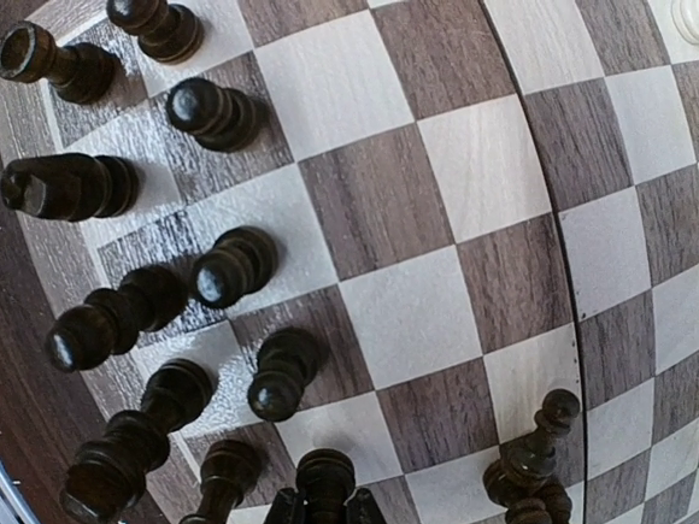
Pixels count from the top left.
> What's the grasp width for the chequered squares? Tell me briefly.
The real-world width of the chequered squares is close to 1.2 inches.
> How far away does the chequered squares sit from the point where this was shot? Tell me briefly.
The chequered squares has a depth from the camera of 3.9 inches.
